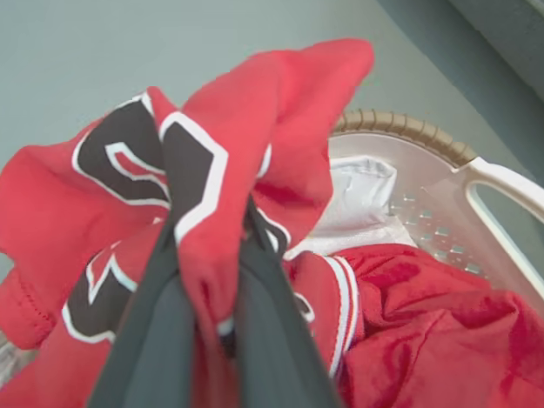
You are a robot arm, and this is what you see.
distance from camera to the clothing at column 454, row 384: 182 millimetres
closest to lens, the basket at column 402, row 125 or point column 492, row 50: The basket at column 402, row 125
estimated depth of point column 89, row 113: 346 millimetres
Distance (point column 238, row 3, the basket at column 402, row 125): 259 millimetres
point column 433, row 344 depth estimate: 192 millimetres
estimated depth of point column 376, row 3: 426 millimetres
